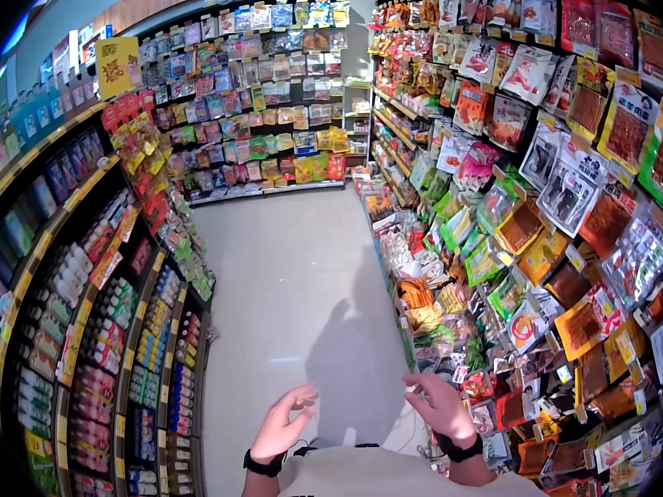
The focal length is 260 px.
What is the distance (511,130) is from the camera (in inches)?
32.86

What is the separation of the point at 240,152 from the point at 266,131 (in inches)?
13.68

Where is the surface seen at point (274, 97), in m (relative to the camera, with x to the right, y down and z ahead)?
(-0.538, -1.387, 2.010)

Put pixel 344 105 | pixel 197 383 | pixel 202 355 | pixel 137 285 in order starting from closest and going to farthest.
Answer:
pixel 137 285
pixel 197 383
pixel 202 355
pixel 344 105

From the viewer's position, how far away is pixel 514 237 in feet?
2.79

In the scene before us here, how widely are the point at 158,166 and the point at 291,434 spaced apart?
1.35 metres

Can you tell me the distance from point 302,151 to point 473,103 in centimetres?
187.9

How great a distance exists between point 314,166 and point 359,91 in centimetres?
94.7

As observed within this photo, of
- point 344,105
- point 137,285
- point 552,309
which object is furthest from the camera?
point 344,105

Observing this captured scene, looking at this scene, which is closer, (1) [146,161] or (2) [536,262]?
(2) [536,262]

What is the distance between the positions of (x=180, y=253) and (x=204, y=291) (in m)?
0.42

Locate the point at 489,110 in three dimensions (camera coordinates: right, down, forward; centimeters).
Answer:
(75.9, -66.9, 91.7)

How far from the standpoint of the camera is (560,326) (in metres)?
0.55

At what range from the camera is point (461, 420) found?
0.874 ft

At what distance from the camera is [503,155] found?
96.3 centimetres

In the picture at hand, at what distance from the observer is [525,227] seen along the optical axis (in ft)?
2.66

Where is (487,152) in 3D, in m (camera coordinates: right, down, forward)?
(0.773, -0.476, 1.027)

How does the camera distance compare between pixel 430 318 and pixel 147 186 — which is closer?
pixel 147 186

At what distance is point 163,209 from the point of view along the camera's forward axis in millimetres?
1154

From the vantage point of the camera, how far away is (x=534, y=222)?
0.77 meters

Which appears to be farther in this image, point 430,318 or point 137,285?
point 430,318

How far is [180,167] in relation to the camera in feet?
7.43

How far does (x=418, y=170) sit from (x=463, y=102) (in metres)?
0.65
